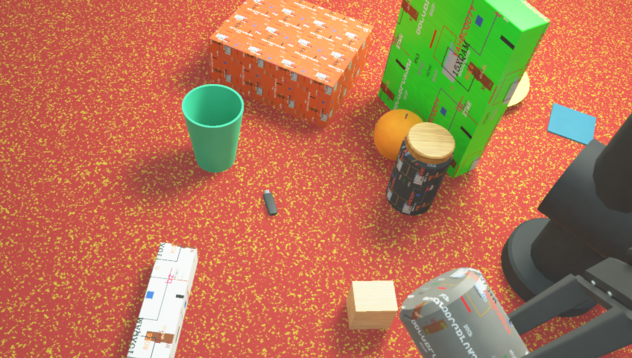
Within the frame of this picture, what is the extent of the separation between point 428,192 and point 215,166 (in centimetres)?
31.4

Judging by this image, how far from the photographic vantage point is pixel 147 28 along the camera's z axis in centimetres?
105.3

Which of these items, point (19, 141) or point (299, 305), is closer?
point (299, 305)

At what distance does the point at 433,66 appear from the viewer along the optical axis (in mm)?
847

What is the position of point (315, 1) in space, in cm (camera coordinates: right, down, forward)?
(-0.1, -36.3, 116.2)

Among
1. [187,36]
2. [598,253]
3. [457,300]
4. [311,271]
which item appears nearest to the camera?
[457,300]

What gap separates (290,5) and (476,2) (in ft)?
1.207

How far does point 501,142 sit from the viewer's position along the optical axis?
3.176ft

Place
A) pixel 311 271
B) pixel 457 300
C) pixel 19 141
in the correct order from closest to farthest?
1. pixel 457 300
2. pixel 311 271
3. pixel 19 141

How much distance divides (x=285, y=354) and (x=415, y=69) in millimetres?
470

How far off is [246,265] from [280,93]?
0.303m

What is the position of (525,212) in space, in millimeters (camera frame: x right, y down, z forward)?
(323, 51, 879)

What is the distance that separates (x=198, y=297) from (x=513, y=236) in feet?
1.454

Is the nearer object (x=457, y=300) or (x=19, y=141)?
(x=457, y=300)

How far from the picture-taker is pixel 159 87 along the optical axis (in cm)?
96.2

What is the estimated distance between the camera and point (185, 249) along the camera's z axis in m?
0.735

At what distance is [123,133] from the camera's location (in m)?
0.891

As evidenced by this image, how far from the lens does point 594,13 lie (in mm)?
1243

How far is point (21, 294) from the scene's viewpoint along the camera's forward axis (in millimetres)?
713

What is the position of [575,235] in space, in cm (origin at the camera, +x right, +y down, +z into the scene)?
(31.3, 6.8, 68.6)

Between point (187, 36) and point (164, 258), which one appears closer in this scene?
point (164, 258)

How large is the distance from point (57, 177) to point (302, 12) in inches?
18.85

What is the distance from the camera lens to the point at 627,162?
0.594m
